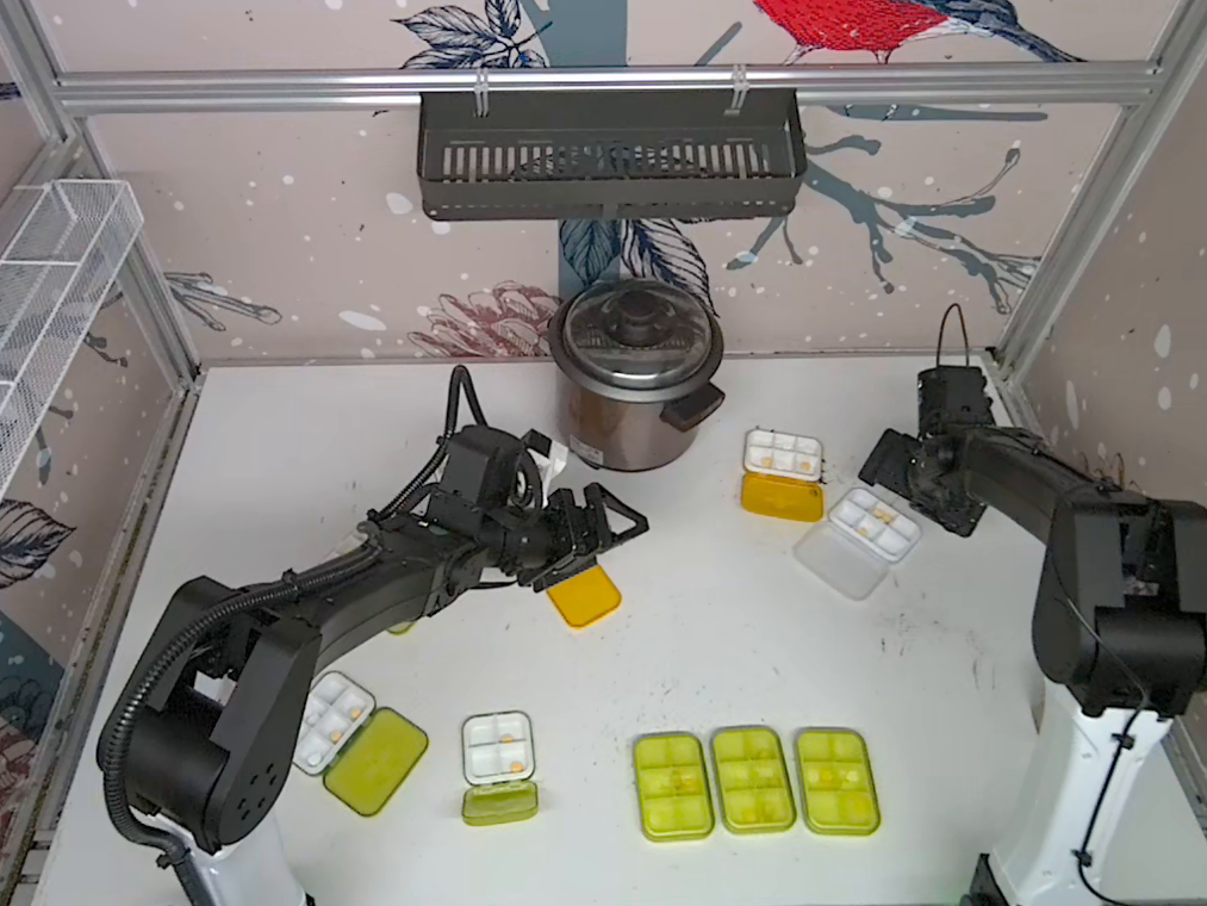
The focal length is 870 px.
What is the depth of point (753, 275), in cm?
118.4
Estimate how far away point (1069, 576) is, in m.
0.568
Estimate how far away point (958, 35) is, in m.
0.934
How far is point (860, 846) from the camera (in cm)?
82.7
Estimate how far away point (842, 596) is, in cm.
99.5
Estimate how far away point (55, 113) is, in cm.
95.1
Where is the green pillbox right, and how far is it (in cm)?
(835, 775), 85.6 cm
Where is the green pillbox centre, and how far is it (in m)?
(671, 768), 0.854 m
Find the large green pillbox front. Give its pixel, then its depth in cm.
(752, 781), 85.2 cm
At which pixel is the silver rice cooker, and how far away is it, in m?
(638, 361), 0.990 m
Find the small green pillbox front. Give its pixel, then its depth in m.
(498, 748), 0.876 m
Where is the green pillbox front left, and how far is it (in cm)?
(365, 754), 87.8 cm
